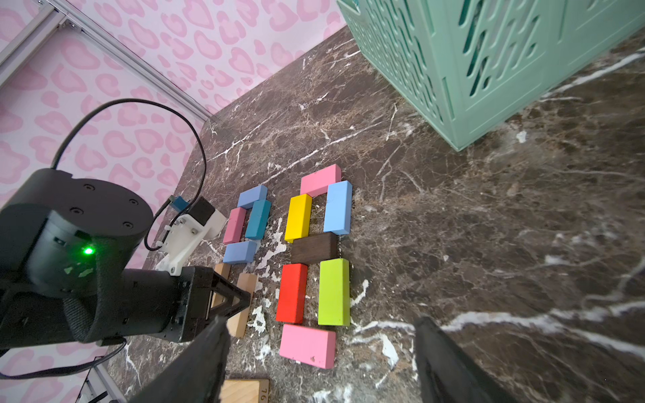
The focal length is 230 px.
(1) Would you say the spot at column 250, row 268 or the spot at column 78, row 298 is farther from the camera?
Solution: the spot at column 250, row 268
(2) If you measured from the camera, would the blue block at column 251, row 196 or the spot at column 339, row 214 be closer?
Solution: the spot at column 339, row 214
(3) Let me check the distance from the spot at column 507, row 129 to the blue block at column 251, row 196.
Solution: 35.3 cm
(4) quick check: the spot at column 64, row 270 or the spot at column 526, row 180 closer to cam?
Solution: the spot at column 64, row 270
(5) How far away from the viewer does the spot at column 507, row 129 sit?
Solution: 20.7 cm
